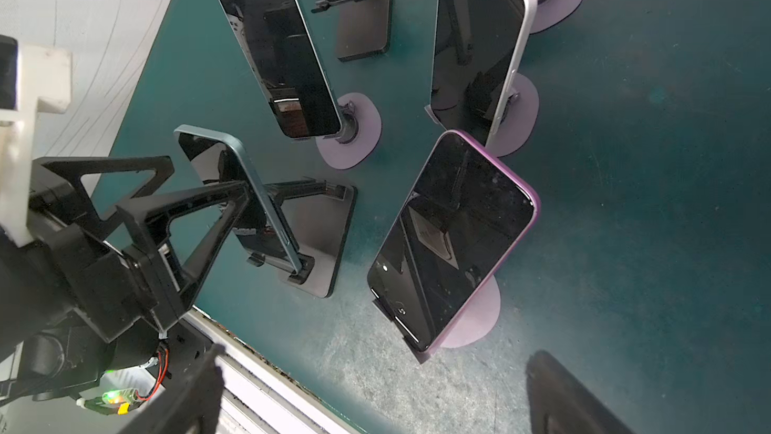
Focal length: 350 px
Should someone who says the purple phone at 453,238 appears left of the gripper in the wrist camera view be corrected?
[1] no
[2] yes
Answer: 2
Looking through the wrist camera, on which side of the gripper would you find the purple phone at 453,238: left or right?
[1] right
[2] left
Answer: 1
